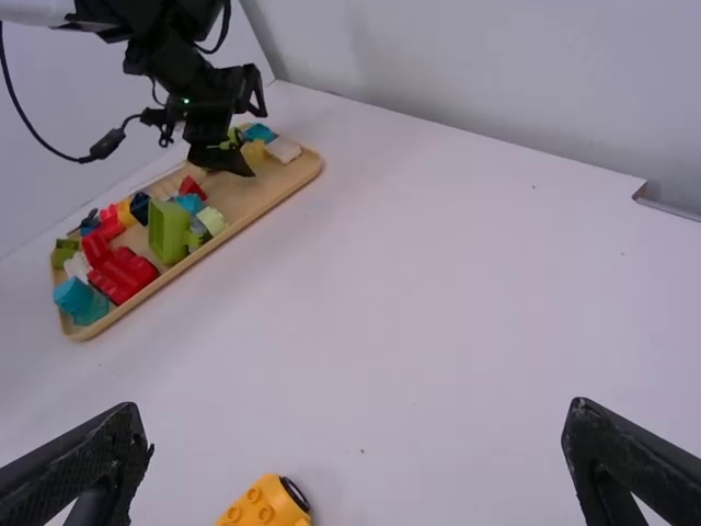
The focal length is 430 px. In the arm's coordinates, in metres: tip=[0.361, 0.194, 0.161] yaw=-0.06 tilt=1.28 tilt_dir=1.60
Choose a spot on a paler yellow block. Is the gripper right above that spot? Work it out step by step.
Paler yellow block: pixel (274, 503)
Where the gripper would land: below the image
Offset right in the image ≈ -0.109 m
Offset up in the image ≈ 0.047 m
Image right, in the arm's axes = (cos(yaw), sin(yaw)) = (cos(-0.06), sin(-0.06)) = (0.998, -0.060)
Image up, in the arm's axes = (-sin(yaw), cos(yaw)) = (0.060, 0.998)
Move = offset right × image right + offset up × image up = -0.109 × (0.998, -0.060) + 0.047 × (0.060, 0.998) = (-0.106, 0.053) m
Target = tip + move = (0.361, 0.194) + (-0.106, 0.053) = (0.255, 0.247) m
Distance to move = √((-0.106)² + 0.053²) = 0.119 m
Lined up (within 0.02 m)? 0.119 ≥ 0.02, so no
